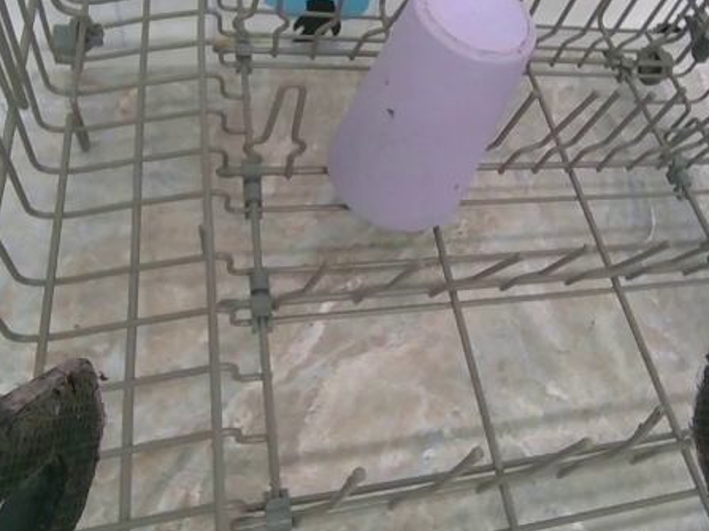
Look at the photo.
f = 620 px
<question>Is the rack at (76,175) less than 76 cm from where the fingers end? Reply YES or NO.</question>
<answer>YES.</answer>
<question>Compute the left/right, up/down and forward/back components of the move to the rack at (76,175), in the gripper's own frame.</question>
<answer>19.9 cm left, 10.3 cm down, 27.2 cm forward.</answer>
